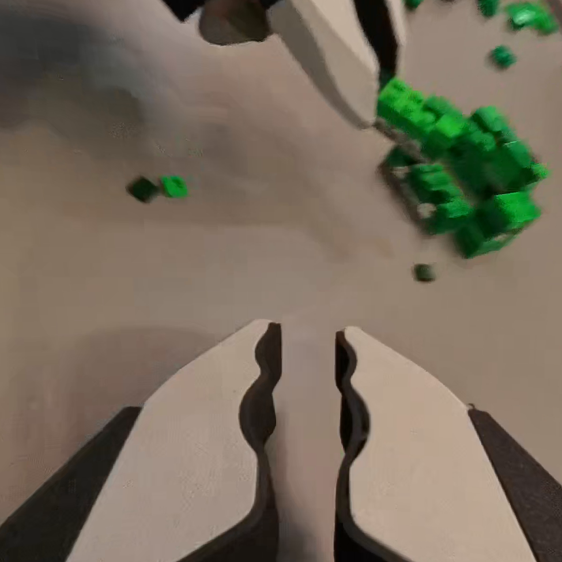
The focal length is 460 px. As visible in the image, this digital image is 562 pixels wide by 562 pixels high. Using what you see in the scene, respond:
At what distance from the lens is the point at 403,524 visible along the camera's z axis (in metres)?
0.064

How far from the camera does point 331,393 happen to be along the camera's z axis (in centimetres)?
16.7

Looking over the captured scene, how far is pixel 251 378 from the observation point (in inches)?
3.93

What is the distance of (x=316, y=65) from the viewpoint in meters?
0.170

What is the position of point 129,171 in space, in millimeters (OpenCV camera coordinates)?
(-57, -38, 192)

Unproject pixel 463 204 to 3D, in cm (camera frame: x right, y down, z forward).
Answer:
(8.7, -3.3, 22.4)

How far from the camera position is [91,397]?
13.9cm

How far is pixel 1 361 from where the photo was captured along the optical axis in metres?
0.137

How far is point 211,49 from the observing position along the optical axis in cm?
25.1

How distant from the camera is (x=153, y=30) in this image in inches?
9.54

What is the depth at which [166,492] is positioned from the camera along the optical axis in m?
0.072

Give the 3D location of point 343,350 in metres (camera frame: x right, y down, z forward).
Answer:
(0.016, 0.019, 0.116)
